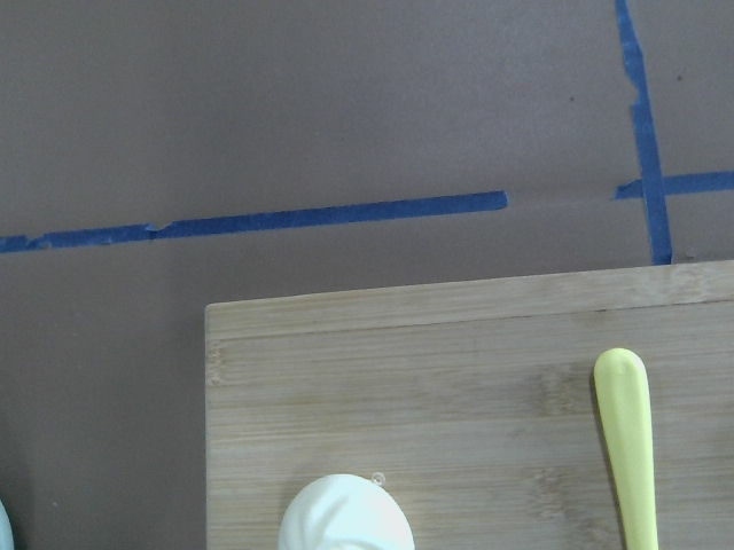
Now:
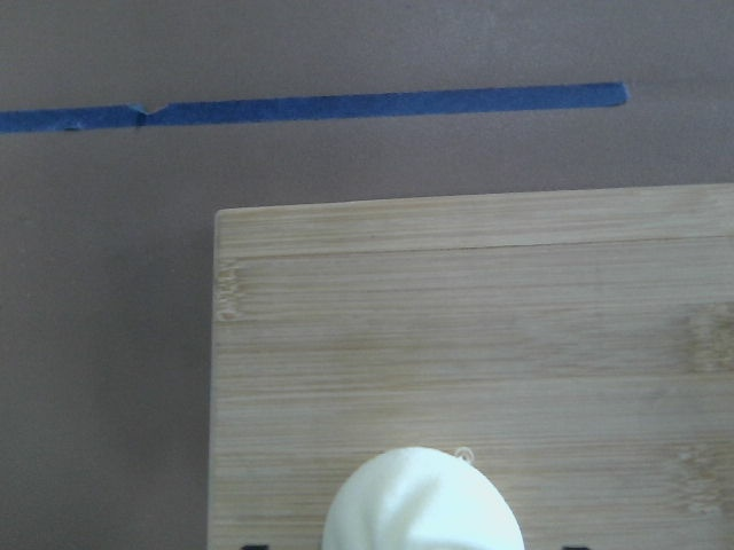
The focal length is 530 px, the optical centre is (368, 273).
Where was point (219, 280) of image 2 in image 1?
[209, 356]
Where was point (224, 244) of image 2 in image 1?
[211, 330]
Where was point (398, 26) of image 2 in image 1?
[336, 155]
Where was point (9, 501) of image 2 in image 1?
[73, 515]
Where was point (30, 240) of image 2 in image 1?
[79, 326]
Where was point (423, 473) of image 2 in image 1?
[340, 493]
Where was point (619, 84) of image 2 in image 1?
[502, 192]
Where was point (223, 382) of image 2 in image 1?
[213, 429]
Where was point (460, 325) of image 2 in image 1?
[377, 385]
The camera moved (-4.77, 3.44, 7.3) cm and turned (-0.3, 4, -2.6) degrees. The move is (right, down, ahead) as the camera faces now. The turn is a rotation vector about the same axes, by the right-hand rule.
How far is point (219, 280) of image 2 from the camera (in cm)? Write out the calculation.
Same point in image 1: (209, 356)
Lens distortion: small
With the camera's turn undone = (209, 356) rotated by (0.3, -4, 2.6) degrees = (164, 347)
Shift in y = 347 - 280 = 67 px
Pixels from centre = 347 - 273 = 74 px
Depth = (focal length * move down - pixels from centre * move ahead) / shift = (530 * 3.44 - 74 * 7.3) / 67 = (1823.2 - 540.2) / 67 = 1283 / 67 = 19.1 cm
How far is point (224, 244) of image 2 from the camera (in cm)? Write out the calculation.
Same point in image 1: (211, 330)
Lens distortion: small
With the camera's turn undone = (211, 330) rotated by (0.3, -4, 2.6) degrees = (167, 320)
Shift in y = 320 - 244 = 76 px
Pixels from centre = 320 - 273 = 47 px
Depth = (focal length * move down - pixels from centre * move ahead) / shift = (530 * 3.44 - 47 * 7.3) / 76 = (1823.2 - 343.1) / 76 = 1480.1 / 76 = 19.5 cm
